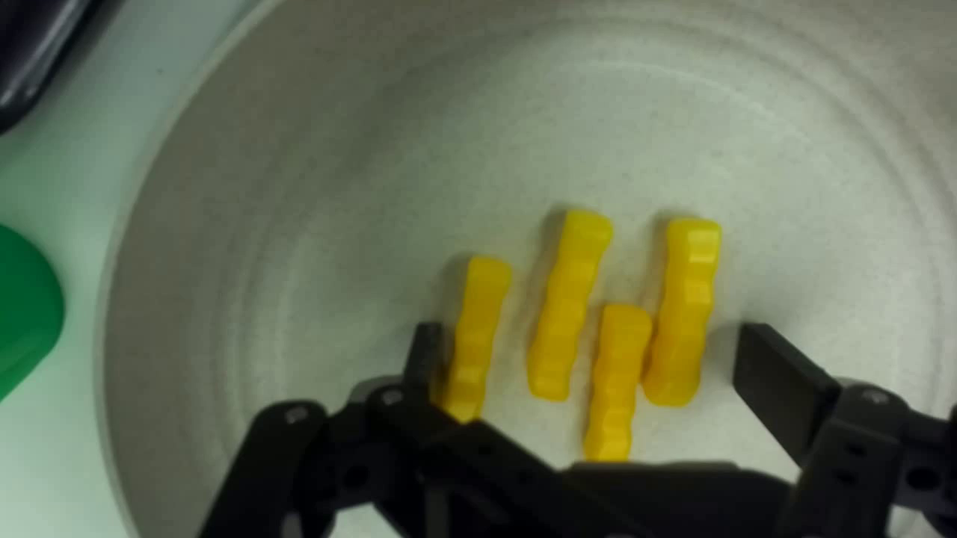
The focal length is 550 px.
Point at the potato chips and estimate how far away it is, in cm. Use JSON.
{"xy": [570, 299], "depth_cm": 15.4}
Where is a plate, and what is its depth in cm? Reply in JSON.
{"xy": [358, 149], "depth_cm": 14.4}
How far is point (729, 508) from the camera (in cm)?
8.7
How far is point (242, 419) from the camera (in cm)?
16.3
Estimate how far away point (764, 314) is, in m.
0.16
